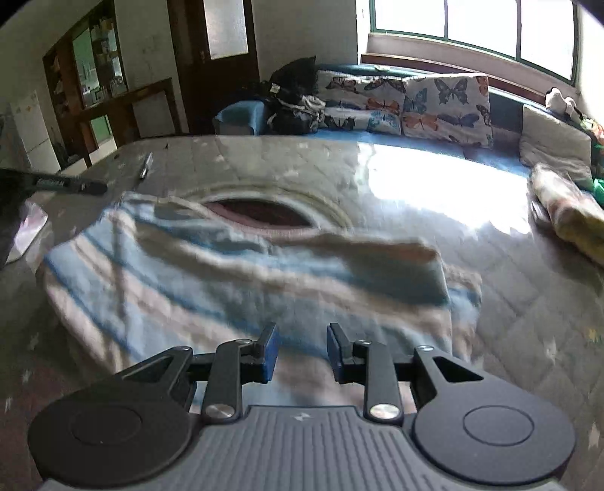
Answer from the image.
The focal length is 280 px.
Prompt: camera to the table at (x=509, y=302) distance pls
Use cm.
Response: 19.8cm

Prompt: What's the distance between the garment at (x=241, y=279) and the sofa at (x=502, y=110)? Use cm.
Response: 190.1cm

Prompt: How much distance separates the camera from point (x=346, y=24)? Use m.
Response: 1.376m

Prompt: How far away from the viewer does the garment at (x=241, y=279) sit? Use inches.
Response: 9.5in

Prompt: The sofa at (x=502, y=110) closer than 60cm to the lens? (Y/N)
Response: N

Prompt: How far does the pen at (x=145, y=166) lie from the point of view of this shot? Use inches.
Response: 18.1in

